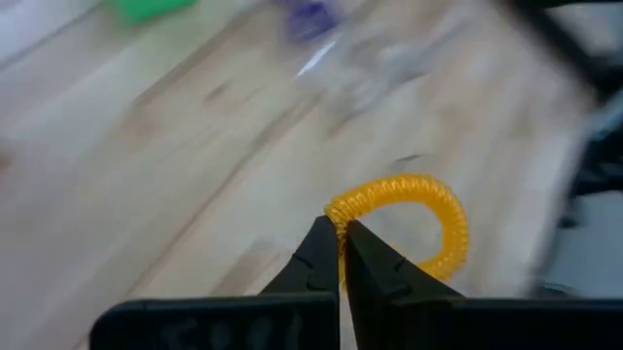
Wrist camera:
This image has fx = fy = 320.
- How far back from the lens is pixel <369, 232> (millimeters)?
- 91 mm.
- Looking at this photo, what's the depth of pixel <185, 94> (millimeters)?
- 321 mm.
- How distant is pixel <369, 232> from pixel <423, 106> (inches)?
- 15.2 in.
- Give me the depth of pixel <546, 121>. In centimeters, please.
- 52.4 cm.
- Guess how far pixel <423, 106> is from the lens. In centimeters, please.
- 43.4 cm.
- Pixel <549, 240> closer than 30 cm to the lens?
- No.
